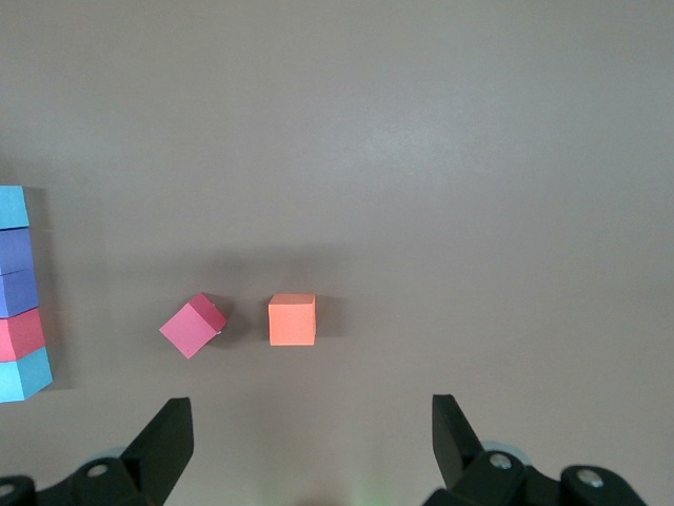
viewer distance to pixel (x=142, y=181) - 0.592 m
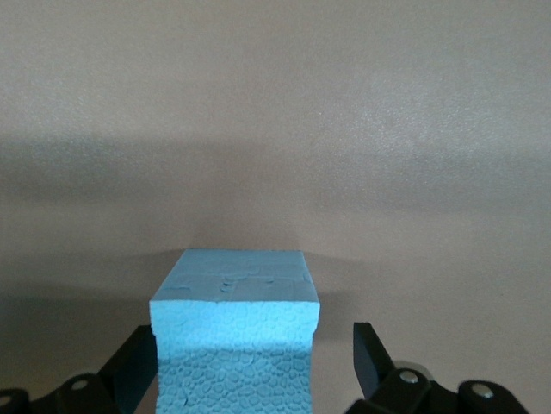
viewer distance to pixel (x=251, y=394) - 0.119 m
